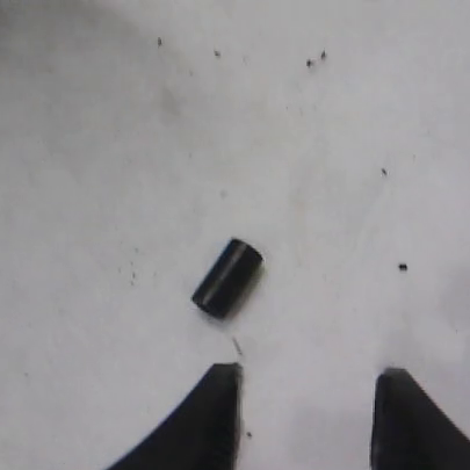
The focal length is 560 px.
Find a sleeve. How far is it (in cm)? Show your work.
Location: (226, 277)
Edge pixels: (206, 313), (252, 246)
Span in the image = sqrt((252 - 206)**2 + (313 - 246)**2) = 81 px
Physical span ~ 3.7 cm
Depth = focal length * physical span / span in the image = 560 * 3.7 / 81 = 25.6 cm
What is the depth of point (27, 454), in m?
0.24
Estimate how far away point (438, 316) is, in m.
0.27
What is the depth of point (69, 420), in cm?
24.6
